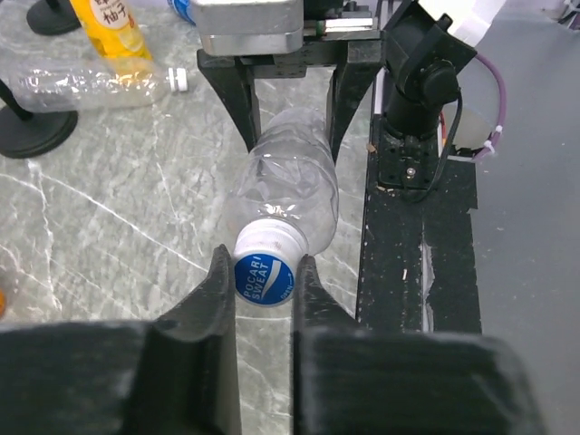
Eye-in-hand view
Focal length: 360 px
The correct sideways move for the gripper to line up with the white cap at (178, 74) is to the left.
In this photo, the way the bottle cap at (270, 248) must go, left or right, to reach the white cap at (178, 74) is left.
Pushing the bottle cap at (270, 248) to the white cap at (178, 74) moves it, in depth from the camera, farther
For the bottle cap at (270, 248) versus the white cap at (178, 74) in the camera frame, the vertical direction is down.
